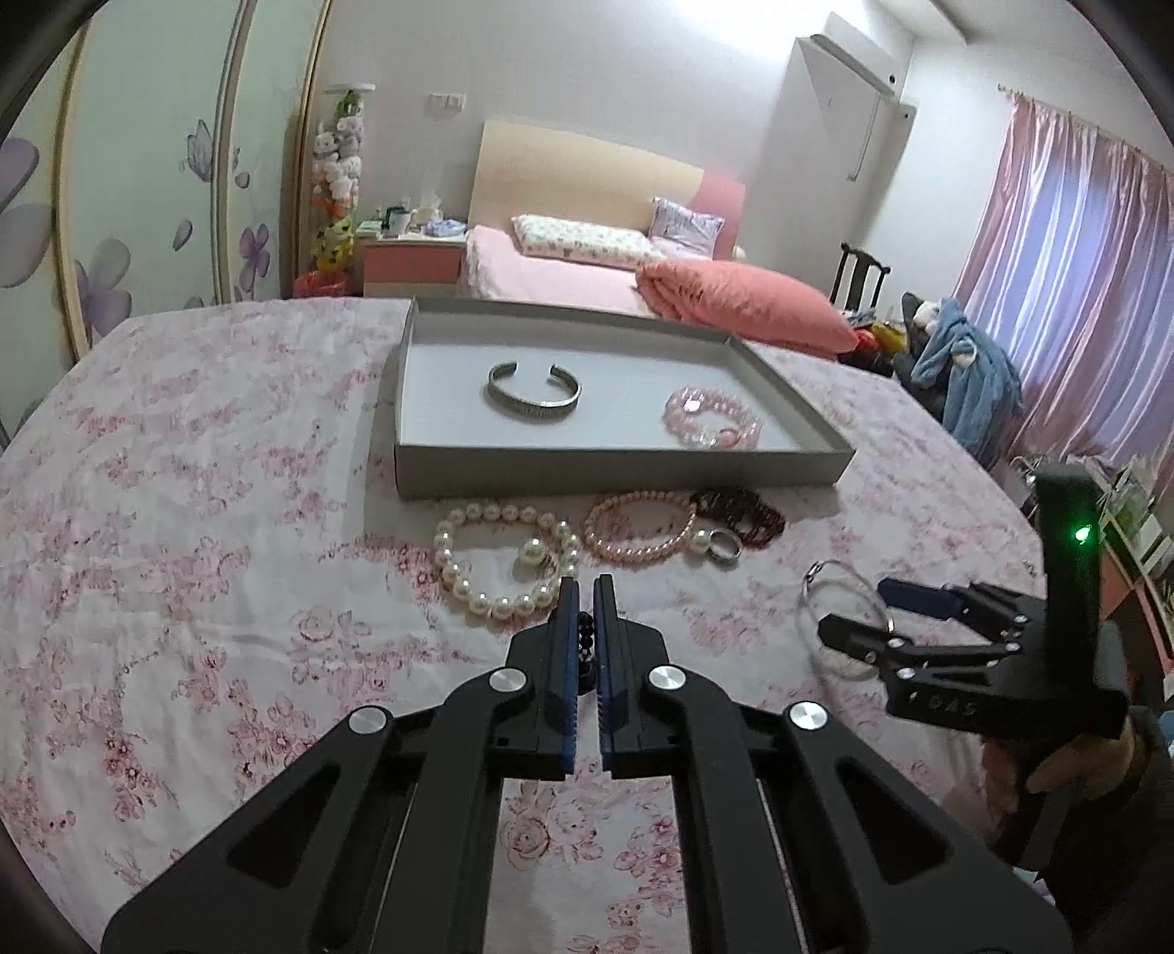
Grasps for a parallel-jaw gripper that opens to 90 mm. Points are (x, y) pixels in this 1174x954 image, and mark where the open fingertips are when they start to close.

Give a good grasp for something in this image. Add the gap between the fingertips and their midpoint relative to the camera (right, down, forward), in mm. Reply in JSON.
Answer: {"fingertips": [[477, 399], [588, 406]], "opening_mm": 79, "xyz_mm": [-36, -51, 308]}

